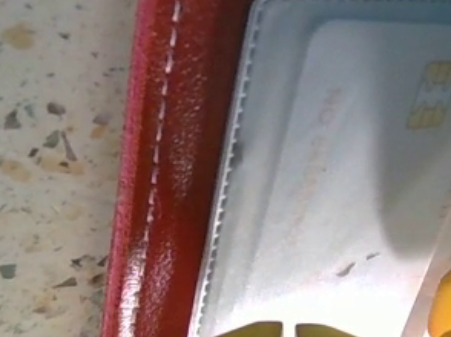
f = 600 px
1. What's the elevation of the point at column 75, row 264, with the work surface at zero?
About 0.0 cm
